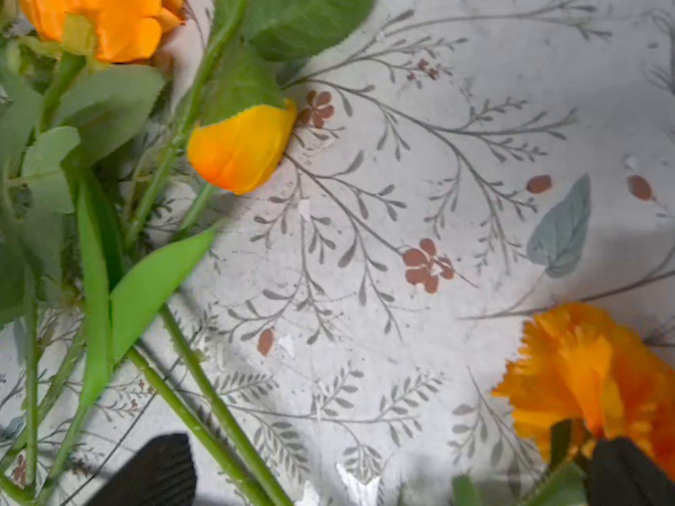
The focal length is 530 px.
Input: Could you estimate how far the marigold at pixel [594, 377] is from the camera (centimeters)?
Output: I'd estimate 13.1 centimeters.
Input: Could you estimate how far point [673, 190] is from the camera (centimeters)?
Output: I'd estimate 15.3 centimeters.
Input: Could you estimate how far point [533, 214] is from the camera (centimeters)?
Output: I'd estimate 17.5 centimeters.
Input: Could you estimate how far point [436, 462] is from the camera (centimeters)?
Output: I'd estimate 20.1 centimeters.
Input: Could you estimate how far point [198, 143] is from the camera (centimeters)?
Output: I'd estimate 20.2 centimeters.
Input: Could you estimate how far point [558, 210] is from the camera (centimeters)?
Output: I'd estimate 17.1 centimeters.
